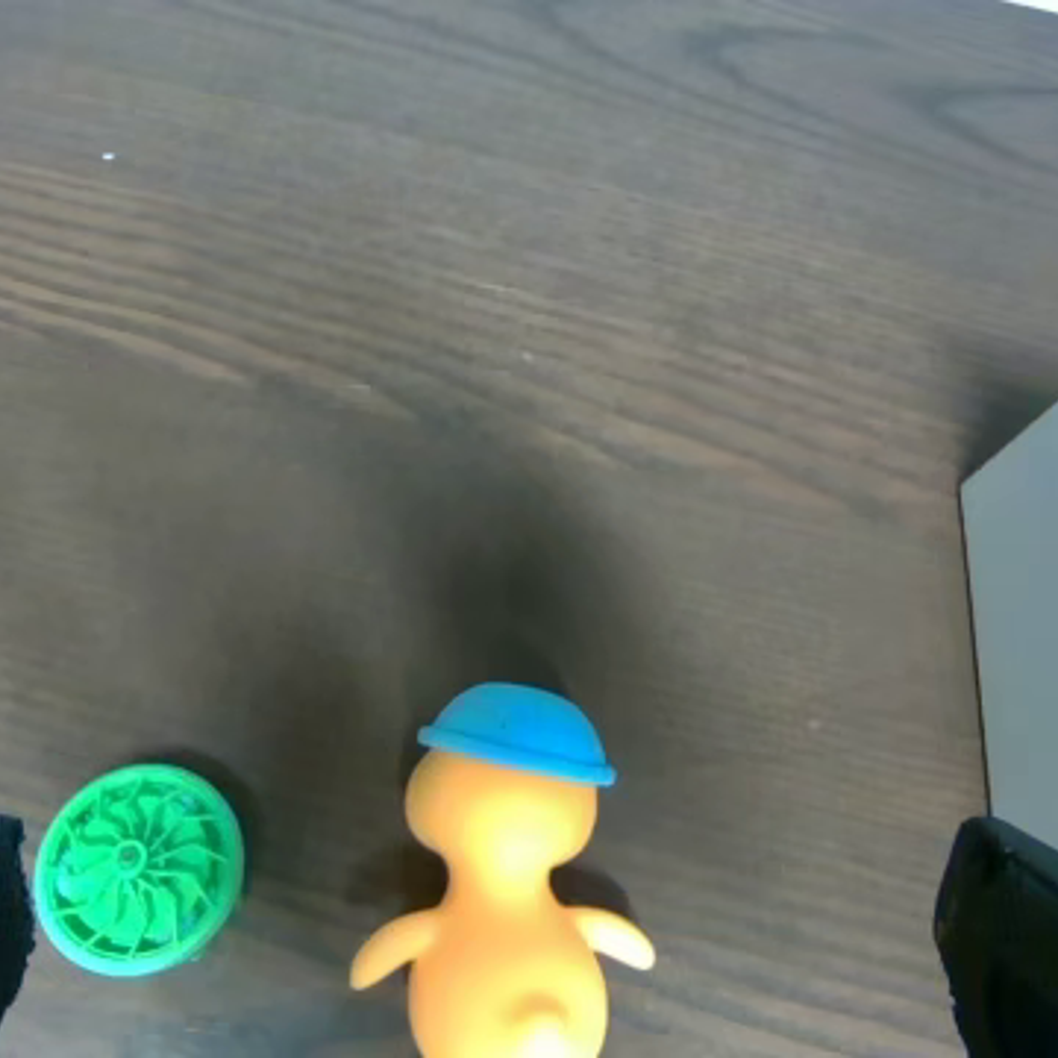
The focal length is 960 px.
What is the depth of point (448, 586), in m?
0.317
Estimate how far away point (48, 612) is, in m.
0.296
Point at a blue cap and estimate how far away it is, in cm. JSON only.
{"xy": [518, 730], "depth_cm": 24.9}
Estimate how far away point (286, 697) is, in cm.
29.3
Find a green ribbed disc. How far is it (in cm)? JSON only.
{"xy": [139, 865], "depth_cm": 24.3}
